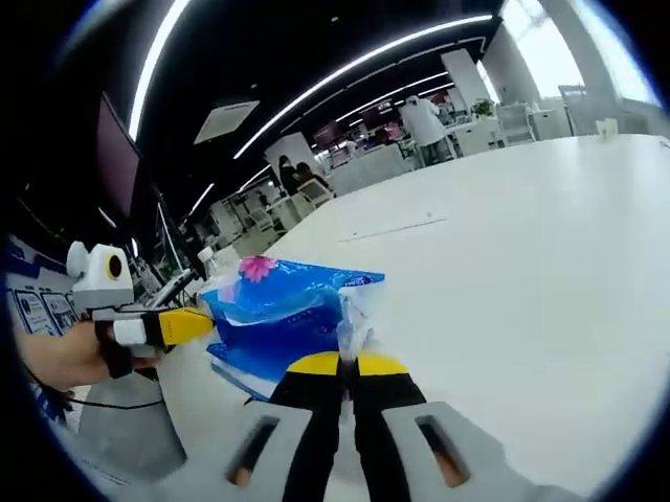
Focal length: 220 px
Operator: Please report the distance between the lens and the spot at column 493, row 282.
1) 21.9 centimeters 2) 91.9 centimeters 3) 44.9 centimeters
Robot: 1) 21.9 centimeters
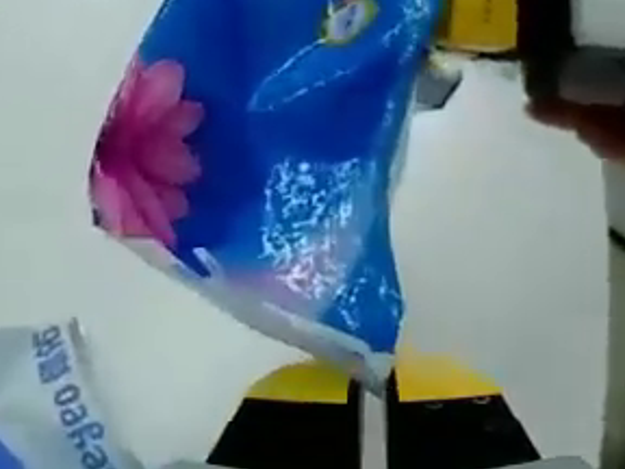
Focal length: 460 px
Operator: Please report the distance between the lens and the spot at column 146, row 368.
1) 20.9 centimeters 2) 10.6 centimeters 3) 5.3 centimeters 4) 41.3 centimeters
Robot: 1) 20.9 centimeters
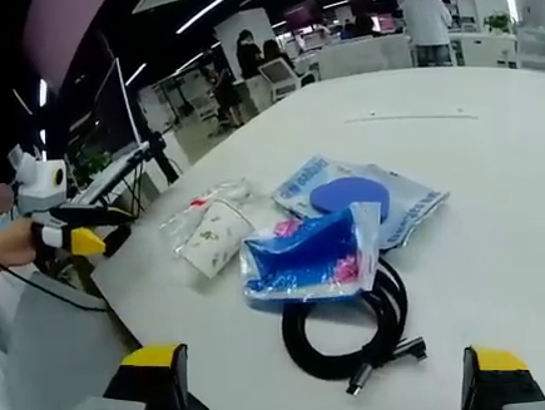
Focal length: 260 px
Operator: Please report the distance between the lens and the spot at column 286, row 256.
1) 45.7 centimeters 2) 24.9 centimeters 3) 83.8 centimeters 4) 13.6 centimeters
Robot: 2) 24.9 centimeters
